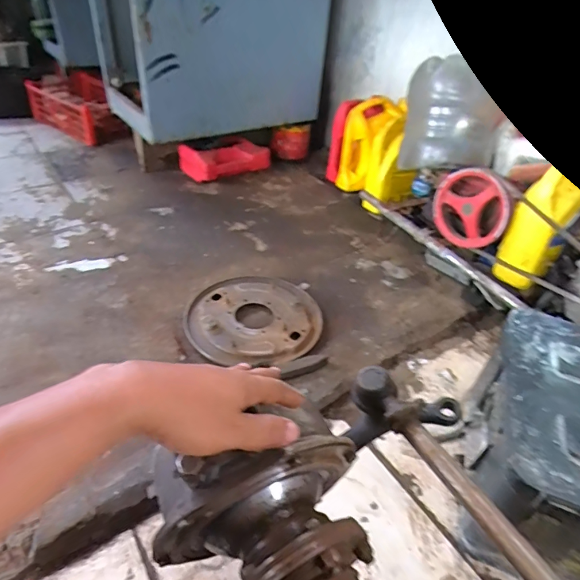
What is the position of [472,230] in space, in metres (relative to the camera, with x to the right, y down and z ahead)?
(0.408, -0.133, 0.974)

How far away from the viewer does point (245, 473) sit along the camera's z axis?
1.095ft

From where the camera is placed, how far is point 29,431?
231 mm

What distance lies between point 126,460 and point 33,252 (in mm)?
601

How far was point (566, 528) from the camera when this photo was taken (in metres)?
0.528

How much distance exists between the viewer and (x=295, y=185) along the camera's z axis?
4.656ft

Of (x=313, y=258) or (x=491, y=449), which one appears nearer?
(x=491, y=449)

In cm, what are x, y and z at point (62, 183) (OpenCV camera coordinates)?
(-65.1, -30.5, 124.4)

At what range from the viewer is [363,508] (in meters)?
0.694

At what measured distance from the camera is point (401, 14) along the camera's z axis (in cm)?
114.6

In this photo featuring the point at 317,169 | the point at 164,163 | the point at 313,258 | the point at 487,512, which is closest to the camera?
the point at 487,512

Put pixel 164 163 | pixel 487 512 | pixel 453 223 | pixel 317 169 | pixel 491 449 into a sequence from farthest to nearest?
pixel 317 169
pixel 164 163
pixel 453 223
pixel 491 449
pixel 487 512

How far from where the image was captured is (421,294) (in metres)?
1.078

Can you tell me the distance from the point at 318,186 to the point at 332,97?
0.902 feet

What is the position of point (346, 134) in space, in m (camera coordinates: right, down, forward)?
(0.163, -0.448, 1.249)

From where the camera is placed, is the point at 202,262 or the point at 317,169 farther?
the point at 317,169

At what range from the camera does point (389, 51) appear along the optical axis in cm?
121.3

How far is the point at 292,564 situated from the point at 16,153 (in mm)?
1334

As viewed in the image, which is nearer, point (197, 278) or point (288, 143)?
point (197, 278)

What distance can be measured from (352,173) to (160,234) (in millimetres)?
598

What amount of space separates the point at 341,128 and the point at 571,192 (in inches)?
25.27

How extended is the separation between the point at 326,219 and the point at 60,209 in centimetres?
73.8

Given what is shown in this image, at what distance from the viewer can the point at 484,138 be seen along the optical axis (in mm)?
1008
